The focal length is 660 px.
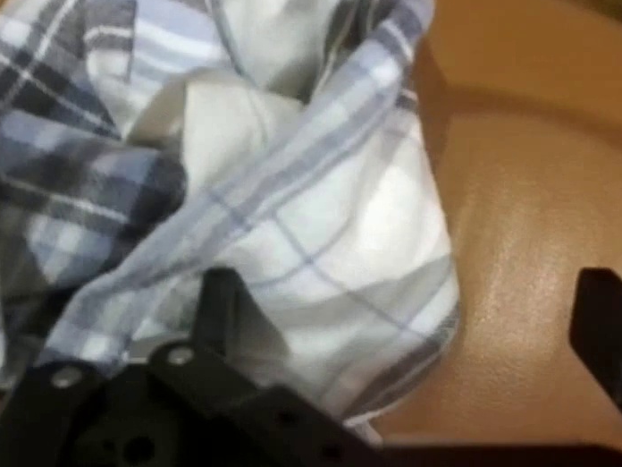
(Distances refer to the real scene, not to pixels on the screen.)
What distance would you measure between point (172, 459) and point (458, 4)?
0.590 feet

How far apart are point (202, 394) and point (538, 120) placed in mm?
175

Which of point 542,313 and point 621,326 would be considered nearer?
point 621,326

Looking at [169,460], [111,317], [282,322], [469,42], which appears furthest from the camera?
[469,42]

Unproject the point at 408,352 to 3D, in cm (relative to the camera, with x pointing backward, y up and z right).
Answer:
(-17.2, -3.1, 2.5)

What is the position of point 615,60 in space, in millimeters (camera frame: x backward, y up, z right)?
(-249, 65, 113)

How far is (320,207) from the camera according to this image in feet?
0.48

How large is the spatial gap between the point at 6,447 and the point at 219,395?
1.22 inches

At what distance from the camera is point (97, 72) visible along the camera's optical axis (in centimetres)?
15.9

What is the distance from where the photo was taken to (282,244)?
146 mm

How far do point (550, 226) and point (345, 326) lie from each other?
0.11 metres

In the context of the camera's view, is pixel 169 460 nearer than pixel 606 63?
Yes

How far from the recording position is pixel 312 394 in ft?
0.54

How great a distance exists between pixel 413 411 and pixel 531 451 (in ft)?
0.44

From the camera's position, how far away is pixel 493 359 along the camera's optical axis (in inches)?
9.00

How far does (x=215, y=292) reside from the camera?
14.3 cm

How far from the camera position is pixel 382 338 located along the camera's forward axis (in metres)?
0.17

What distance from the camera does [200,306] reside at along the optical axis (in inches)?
5.40

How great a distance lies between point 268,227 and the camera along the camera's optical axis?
0.14m

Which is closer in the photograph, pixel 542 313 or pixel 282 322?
pixel 282 322

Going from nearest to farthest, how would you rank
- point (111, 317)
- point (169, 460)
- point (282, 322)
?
1. point (169, 460)
2. point (111, 317)
3. point (282, 322)

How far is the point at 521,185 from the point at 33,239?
6.30 inches

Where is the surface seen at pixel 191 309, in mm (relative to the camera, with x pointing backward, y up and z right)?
(-150, -17, -27)
